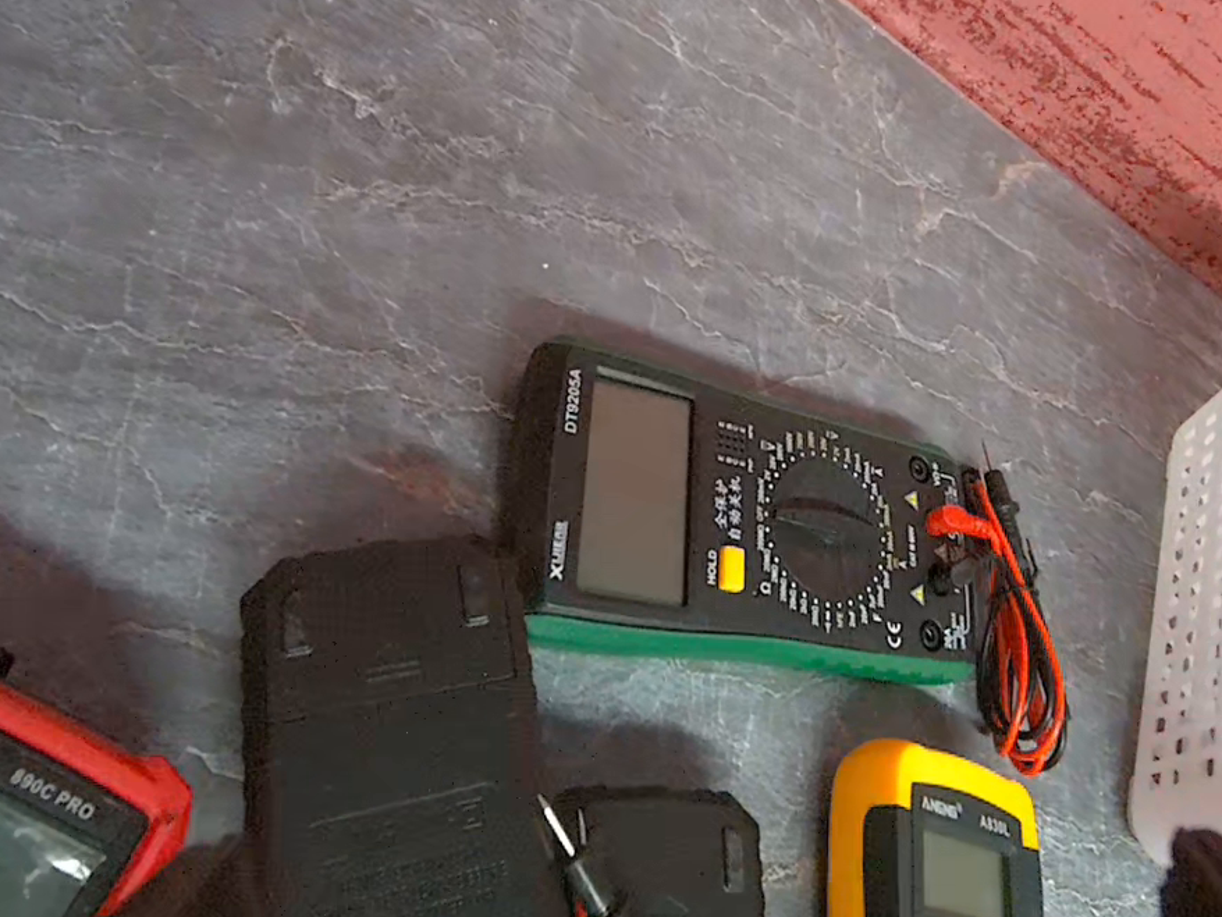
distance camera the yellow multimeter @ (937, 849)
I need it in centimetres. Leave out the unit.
28
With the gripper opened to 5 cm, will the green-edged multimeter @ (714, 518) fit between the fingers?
No.
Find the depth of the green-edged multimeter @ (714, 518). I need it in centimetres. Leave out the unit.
29
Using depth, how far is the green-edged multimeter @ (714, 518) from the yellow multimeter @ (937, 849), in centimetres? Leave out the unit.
11
